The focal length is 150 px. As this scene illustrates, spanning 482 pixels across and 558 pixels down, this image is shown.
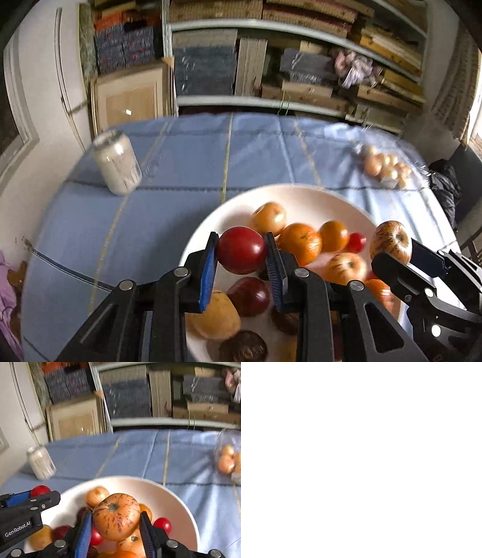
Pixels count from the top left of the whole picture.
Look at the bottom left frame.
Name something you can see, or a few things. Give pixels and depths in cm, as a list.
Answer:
- streaked apple [116,516]: 9.9 cm

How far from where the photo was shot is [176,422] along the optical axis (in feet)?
3.641

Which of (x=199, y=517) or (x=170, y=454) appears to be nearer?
(x=199, y=517)

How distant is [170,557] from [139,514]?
4.8cm

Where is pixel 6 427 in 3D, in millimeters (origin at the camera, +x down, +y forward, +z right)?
(-331, 1032, -1007)

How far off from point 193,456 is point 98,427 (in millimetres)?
1012

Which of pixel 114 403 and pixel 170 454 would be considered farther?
pixel 114 403

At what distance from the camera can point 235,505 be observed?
0.661 ft

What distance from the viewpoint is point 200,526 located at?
7.47 inches

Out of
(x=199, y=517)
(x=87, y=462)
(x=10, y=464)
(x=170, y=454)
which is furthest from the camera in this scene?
(x=10, y=464)

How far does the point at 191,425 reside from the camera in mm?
1066

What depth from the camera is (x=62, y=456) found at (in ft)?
1.564

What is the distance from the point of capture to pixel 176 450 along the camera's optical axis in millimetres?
374

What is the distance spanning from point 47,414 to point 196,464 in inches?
57.72

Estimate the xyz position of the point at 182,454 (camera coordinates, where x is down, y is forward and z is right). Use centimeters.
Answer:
(-1.8, 35.7, 15.7)

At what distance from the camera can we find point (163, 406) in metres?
1.135

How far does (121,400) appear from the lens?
120.0 cm

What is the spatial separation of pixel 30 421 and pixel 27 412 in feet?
0.316
